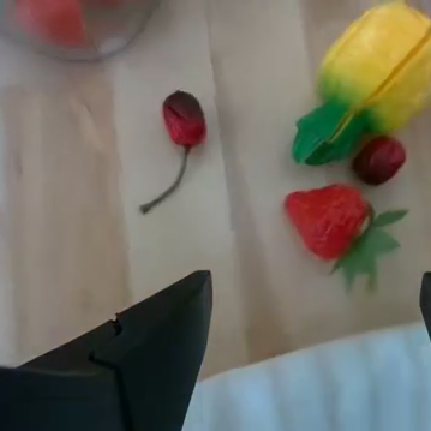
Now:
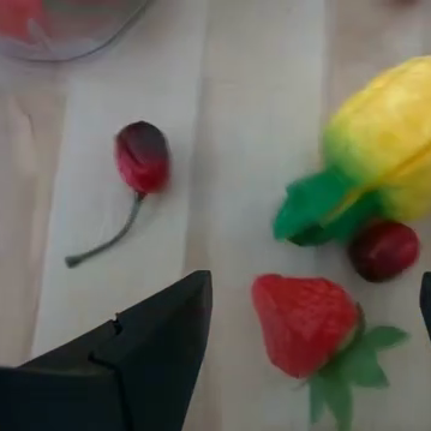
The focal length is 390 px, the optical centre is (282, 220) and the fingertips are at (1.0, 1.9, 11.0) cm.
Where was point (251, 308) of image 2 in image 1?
[286, 218]
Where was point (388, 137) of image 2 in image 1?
[366, 66]
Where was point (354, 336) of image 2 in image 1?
[368, 223]
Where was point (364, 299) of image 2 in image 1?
[370, 196]
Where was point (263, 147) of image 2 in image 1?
[270, 98]
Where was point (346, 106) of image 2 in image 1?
[330, 51]
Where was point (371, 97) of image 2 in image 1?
[349, 39]
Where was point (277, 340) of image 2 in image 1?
[311, 237]
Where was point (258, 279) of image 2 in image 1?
[288, 197]
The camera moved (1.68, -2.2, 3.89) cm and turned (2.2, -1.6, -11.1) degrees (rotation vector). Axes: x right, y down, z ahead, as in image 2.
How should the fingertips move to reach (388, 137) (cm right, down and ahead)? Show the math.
Match in image 1: (366, 66)
Lens distortion: small
Without the rotation = (366, 66) rotated by (-2.2, 1.6, 11.1) degrees = (403, 102)
Parallax in y = 102 − 137 = -35 px
Pixels from centre = 102 − 220 = -118 px
Depth = (focal length × move down − pixels from centre × move ahead) ÷ parallax = (390 × (-2.2) − (-118) × 3.89) ÷ (-35) = (-858 − (-459.02)) ÷ (-35) = -398.98 ÷ (-35) = 11.4 cm
Right of the camera = (x − centre x) × depth ÷ focal length = (388 − 282) × 11.4 ÷ 390 = 3.1 cm
Down from the camera = (y − centre y) × depth ÷ focal length = (137 − 220) × 11.4 ÷ 390 = -2.4 cm
From the fingertips = (right, down, depth) − fingertips = (3.1, -2.4, 11.4) − (1.0, 1.9, 11.0) = (2.1, -4.3, 0.4) cm
If I closed now, would that point be between the fingertips? no
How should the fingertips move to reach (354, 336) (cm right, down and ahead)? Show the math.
Match in image 1: (368, 223)
Lens distortion: small
Without the rotation = (368, 223) rotated by (-2.2, 1.6, 11.1) degrees = (376, 256)
Parallax in y = 256 − 336 = -80 px
Pixels from centre = 256 − 220 = 36 px
Depth = (focal length × move down − pixels from centre × move ahead) ÷ parallax = (390 × (-2.2) − 36 × 3.89) ÷ (-80) = (-858 − 140.04) ÷ (-80) = -998.04 ÷ (-80) = 12.5 cm
Right of the camera = (x − centre x) × depth ÷ focal length = (354 − 282) × 12.5 ÷ 390 = 2.3 cm
Down from the camera = (y − centre y) × depth ÷ focal length = (336 − 220) × 12.5 ÷ 390 = 3.7 cm
From the fingertips = (right, down, depth) − fingertips = (2.3, 3.7, 12.5) − (1.0, 1.9, 11.0) = (1.3, 1.8, 1.5) cm
If I closed now, would that point be between the fingertips? no
